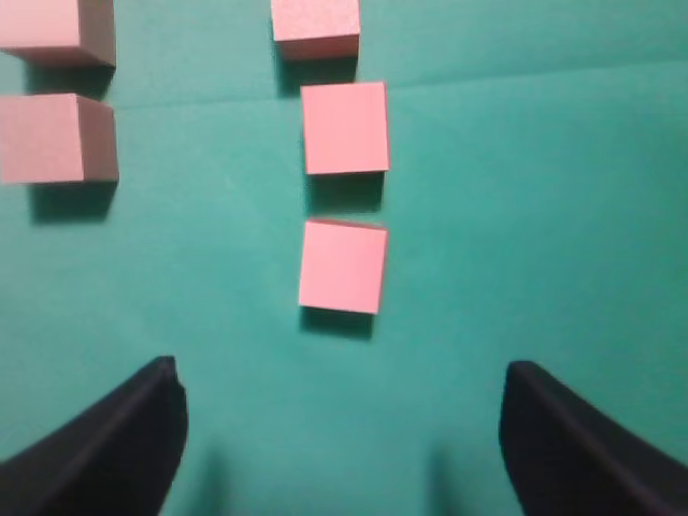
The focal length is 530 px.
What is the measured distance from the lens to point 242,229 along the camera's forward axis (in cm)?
21.2

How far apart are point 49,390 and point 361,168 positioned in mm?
157

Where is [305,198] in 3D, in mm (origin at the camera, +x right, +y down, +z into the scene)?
(-16, -16, 210)

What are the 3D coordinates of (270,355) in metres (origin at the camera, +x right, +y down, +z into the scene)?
(-0.031, 0.048, 0.216)

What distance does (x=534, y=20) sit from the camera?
0.668 feet

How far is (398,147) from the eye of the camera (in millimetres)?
208

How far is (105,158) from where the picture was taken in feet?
0.66

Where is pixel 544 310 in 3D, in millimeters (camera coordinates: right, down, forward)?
(80, 29, 213)

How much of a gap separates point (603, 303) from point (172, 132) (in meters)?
0.18

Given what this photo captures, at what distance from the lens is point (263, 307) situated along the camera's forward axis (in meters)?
0.21

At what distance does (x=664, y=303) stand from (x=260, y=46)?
189 millimetres

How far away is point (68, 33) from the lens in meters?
0.18

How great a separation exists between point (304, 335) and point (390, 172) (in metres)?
0.07

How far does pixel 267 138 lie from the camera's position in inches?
8.21

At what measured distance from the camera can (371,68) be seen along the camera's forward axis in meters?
0.21

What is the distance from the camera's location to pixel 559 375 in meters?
0.22

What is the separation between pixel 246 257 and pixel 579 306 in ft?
0.44

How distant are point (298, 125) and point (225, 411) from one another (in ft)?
0.40
